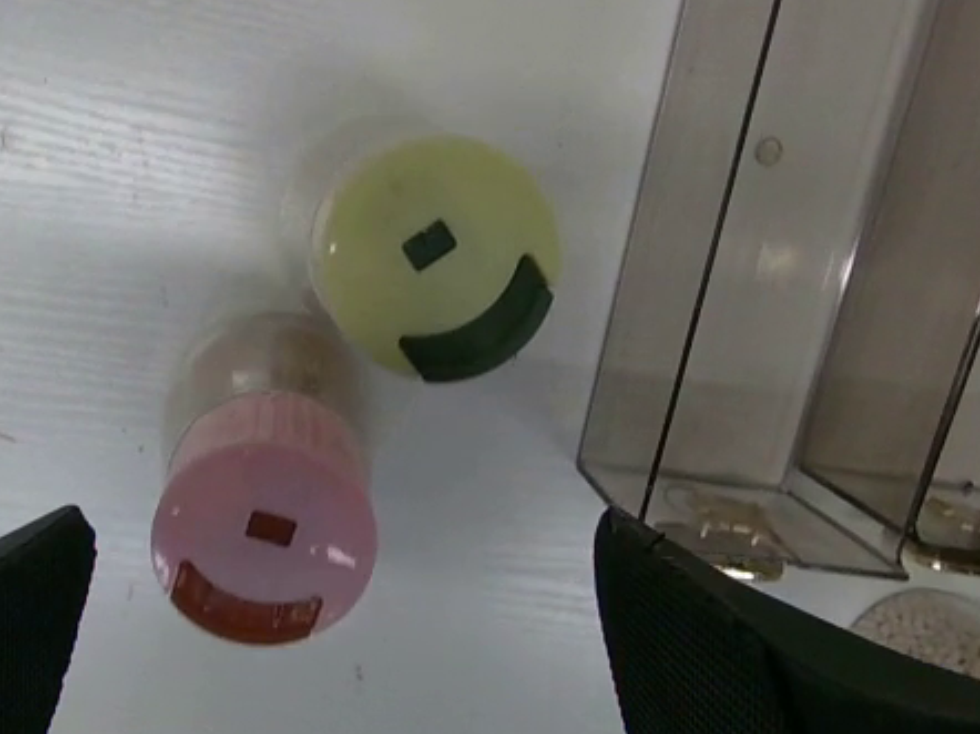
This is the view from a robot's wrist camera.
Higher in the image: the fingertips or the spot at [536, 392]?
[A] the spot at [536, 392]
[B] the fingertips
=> A
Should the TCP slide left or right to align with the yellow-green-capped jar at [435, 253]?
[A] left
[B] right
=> B
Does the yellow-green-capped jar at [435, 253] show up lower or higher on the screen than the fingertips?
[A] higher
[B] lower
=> A
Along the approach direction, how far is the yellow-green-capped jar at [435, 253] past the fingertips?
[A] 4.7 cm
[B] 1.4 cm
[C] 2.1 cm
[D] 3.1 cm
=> A
